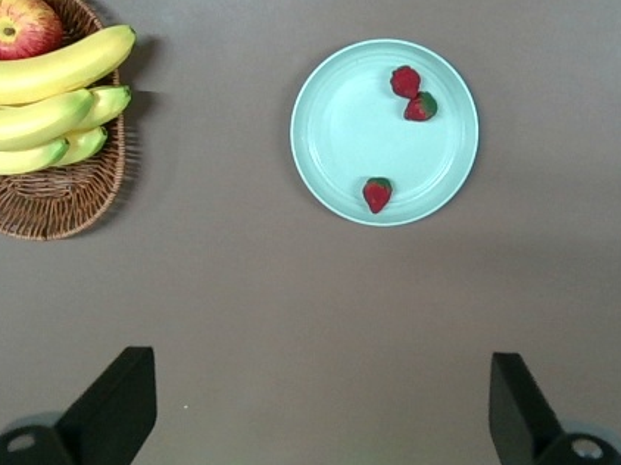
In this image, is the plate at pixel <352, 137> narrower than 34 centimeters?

yes

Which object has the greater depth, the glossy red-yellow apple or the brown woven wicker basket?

the brown woven wicker basket

